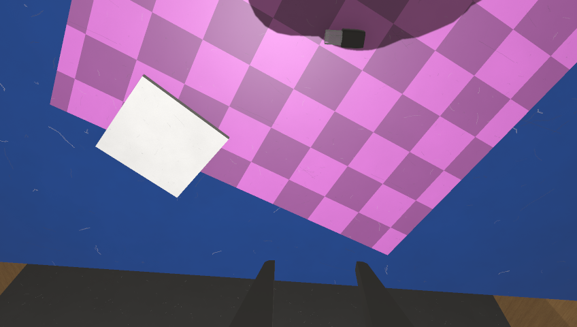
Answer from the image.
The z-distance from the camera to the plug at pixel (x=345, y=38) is 31.4 cm.
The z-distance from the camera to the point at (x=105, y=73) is 34.8 cm.
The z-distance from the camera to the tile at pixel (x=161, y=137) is 37.7 cm.
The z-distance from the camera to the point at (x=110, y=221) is 44.7 cm.
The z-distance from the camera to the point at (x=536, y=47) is 32.8 cm.
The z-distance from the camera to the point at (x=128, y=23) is 32.3 cm.
